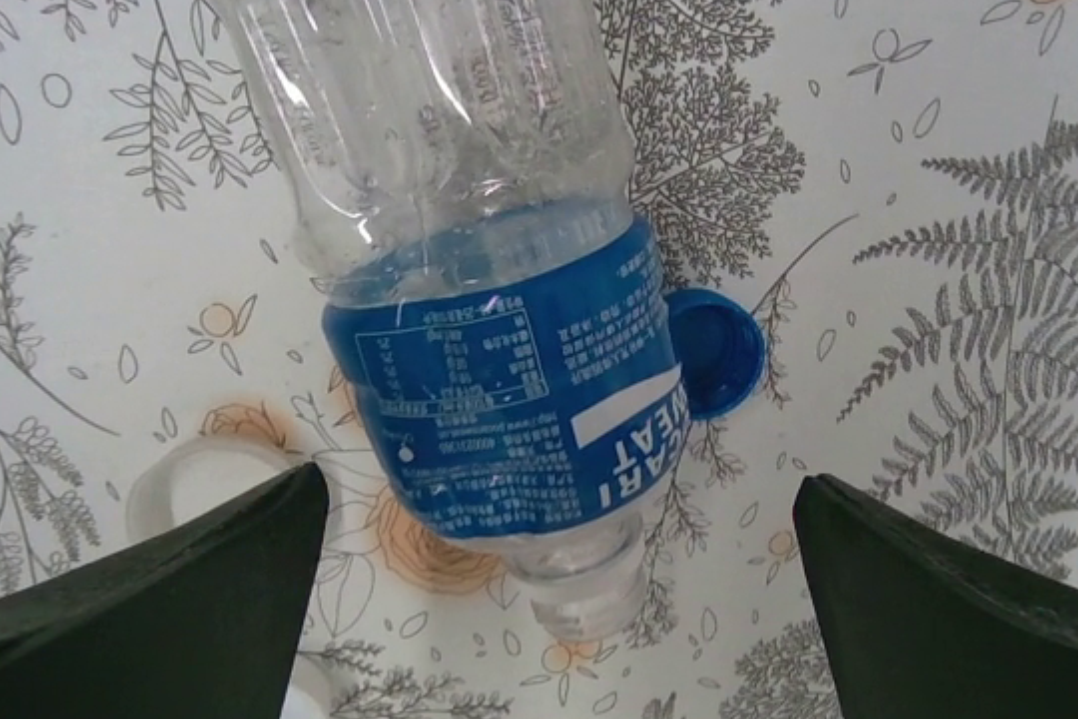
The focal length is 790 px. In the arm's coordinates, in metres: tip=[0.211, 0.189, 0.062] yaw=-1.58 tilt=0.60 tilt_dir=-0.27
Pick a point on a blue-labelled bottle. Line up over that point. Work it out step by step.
Blue-labelled bottle: pixel (496, 414)
Going straight down, the gripper lands at: (559, 491)
Error right in the picture ≈ -0.012 m
Error up in the picture ≈ 0.020 m
Picture right, in the arm's axes = (cos(yaw), sin(yaw)) = (cos(-1.58), sin(-1.58)) = (-0.009, -1.000)
Picture up, in the arm's axes = (-sin(yaw), cos(yaw)) = (1.000, -0.009)
Move = error right × picture right + error up × picture up = -0.012 × (-0.009, -1.000) + 0.020 × (1.000, -0.009) = (0.020, 0.012) m
Goal = tip + move = (0.211, 0.189) + (0.020, 0.012) = (0.231, 0.201) m
Length of the move = √(0.020² + 0.012²) = 0.023 m
Lined up before the move (within 0.02 m)? 0.023 ≥ 0.02, so no
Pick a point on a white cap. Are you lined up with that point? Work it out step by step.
White cap: pixel (186, 494)
Going straight down, the gripper lands at: (559, 491)
Error right in the picture ≈ -0.084 m
Error up in the picture ≈ -0.017 m
Picture right, in the arm's axes = (cos(yaw), sin(yaw)) = (cos(-1.58), sin(-1.58)) = (-0.009, -1.000)
Picture up, in the arm's axes = (-sin(yaw), cos(yaw)) = (1.000, -0.009)
Move = error right × picture right + error up × picture up = -0.084 × (-0.009, -1.000) + (-0.017) × (1.000, -0.009) = (-0.016, 0.084) m
Goal = tip + move = (0.211, 0.189) + (-0.016, 0.084) = (0.195, 0.273) m
Length of the move = √((-0.016)² + 0.084²) = 0.086 m
Lined up (within 0.02 m)? 0.086 ≥ 0.02, so no
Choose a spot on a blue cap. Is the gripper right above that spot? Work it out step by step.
Blue cap: pixel (715, 354)
Going straight down, the gripper lands at: (559, 491)
Error right in the picture ≈ 0.046 m
Error up in the picture ≈ 0.013 m
Picture right, in the arm's axes = (cos(yaw), sin(yaw)) = (cos(-1.58), sin(-1.58)) = (-0.009, -1.000)
Picture up, in the arm's axes = (-sin(yaw), cos(yaw)) = (1.000, -0.009)
Move = error right × picture right + error up × picture up = 0.046 × (-0.009, -1.000) + 0.013 × (1.000, -0.009) = (0.013, -0.046) m
Goal = tip + move = (0.211, 0.189) + (0.013, -0.046) = (0.224, 0.143) m
Length of the move = √(0.013² + (-0.046)²) = 0.048 m
Lined up (within 0.02 m)? 0.048 ≥ 0.02, so no
